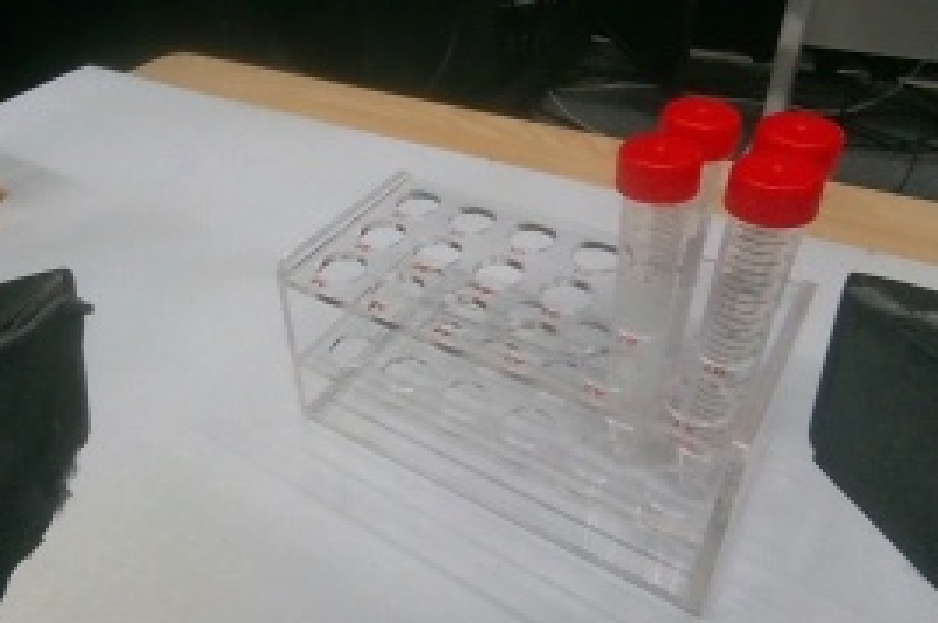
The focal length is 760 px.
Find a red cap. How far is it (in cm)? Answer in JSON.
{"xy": [656, 155], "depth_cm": 19.2}
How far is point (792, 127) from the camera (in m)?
0.20
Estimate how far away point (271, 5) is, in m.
1.63
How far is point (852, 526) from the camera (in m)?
0.24
